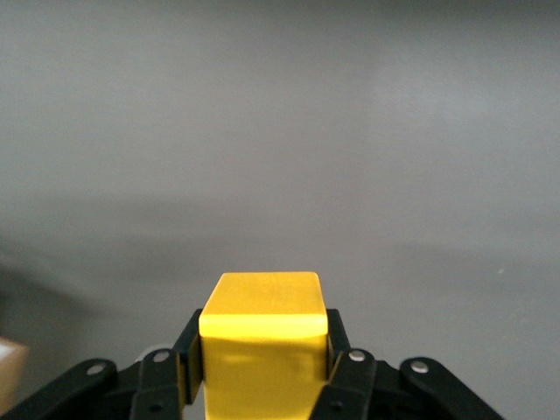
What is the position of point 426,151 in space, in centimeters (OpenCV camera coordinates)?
(18.0, -7.4, 42.1)

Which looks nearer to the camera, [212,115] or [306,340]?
[306,340]

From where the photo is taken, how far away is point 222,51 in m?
0.398

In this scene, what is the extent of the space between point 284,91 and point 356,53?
3.70 inches

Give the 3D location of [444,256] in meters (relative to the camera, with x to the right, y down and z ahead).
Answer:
(0.219, 0.062, 0.456)

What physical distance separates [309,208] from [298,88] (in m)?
0.149

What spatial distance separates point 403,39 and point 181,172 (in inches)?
12.31

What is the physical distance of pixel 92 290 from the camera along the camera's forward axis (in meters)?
0.483

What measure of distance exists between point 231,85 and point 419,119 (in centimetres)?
23.2

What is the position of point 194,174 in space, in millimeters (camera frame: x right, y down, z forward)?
(-113, -47, 436)

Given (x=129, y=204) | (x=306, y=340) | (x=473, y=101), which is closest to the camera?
(x=306, y=340)

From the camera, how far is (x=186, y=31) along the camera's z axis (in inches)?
15.49

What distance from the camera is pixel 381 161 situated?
425mm

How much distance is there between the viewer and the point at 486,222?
44.2 centimetres

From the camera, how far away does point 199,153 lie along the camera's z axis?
429 mm

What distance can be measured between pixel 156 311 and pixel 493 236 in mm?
478

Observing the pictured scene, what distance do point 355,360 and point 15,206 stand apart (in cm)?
51.8

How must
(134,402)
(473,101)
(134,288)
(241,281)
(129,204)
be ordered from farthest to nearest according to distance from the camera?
(134,288), (129,204), (473,101), (241,281), (134,402)

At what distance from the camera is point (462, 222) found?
0.443 meters

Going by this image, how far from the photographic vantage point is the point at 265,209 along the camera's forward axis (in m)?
0.445

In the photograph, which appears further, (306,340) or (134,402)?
(306,340)

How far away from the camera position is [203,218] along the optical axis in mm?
451

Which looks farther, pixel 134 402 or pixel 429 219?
pixel 429 219
